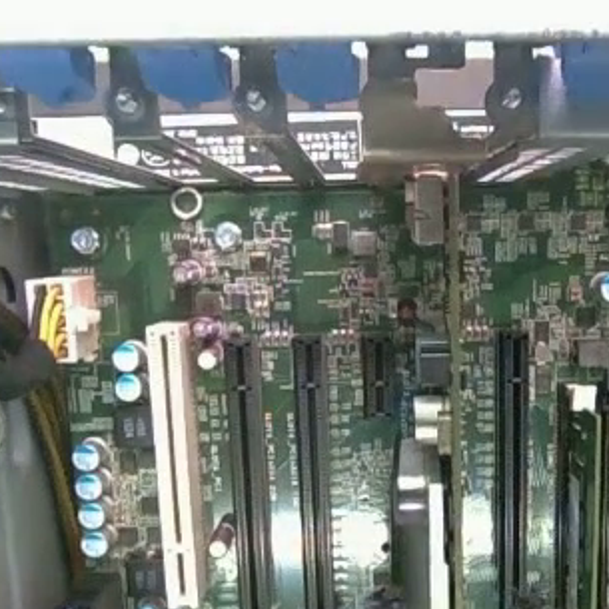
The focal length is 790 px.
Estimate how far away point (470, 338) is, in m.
0.24
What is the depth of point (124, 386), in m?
0.23
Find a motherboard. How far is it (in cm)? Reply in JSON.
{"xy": [384, 422], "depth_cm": 24.5}
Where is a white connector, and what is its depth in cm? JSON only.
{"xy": [72, 332], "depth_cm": 21.3}
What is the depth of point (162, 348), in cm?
22.4
